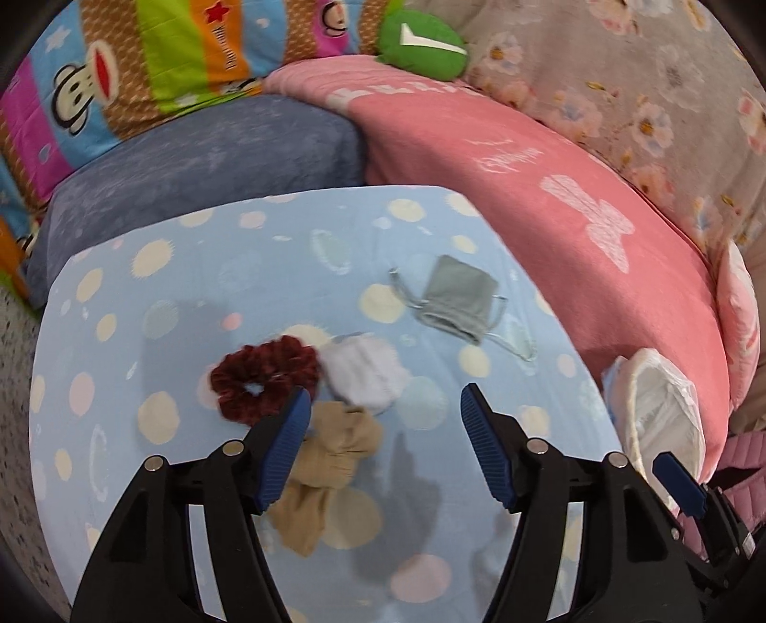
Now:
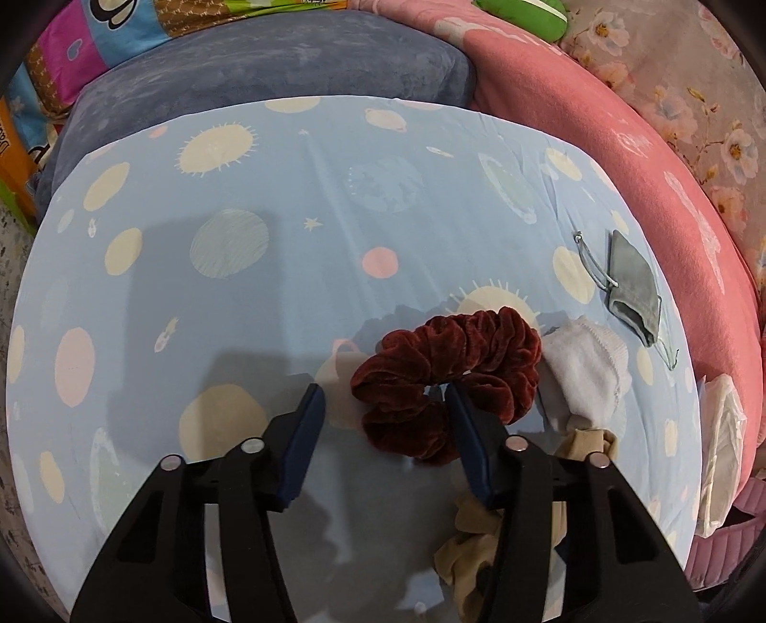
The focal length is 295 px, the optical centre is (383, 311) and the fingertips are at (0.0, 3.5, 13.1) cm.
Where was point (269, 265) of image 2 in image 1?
[178, 330]
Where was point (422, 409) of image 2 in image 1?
[241, 394]
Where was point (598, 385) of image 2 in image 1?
[357, 377]
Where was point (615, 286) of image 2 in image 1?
[426, 303]
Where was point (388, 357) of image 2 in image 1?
[220, 368]
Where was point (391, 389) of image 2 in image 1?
[222, 383]
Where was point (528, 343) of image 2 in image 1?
[299, 355]
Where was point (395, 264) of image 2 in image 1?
[240, 321]
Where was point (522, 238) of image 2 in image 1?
[332, 287]
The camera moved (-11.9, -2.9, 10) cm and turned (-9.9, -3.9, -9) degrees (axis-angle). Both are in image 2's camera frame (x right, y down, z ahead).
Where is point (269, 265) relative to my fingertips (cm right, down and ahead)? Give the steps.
Same point in image 1: (178, 330)
Lens distortion: too large to triangulate
Estimated depth ~ 14.4 cm
Right of the camera ~ -6.0 cm
Down from the camera ~ -2.3 cm
From the fingertips = (right, down, depth) - fingertips = (-6.0, -2.3, 14.4) - (0.0, 3.5, 13.1) = (-6.0, -5.8, 1.3) cm
Is that point where the fingertips would close? no
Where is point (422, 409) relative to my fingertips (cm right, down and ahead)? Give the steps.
Same point in image 1: (241, 394)
Lens distortion: too large to triangulate
Estimated depth ~ 11.1 cm
Right of the camera ~ 1.5 cm
Down from the camera ~ 3.9 cm
From the fingertips = (right, down, depth) - fingertips = (1.5, 3.9, 11.1) - (0.0, 3.5, 13.1) = (1.5, 0.4, -2.0) cm
Is that point where the fingertips would close? yes
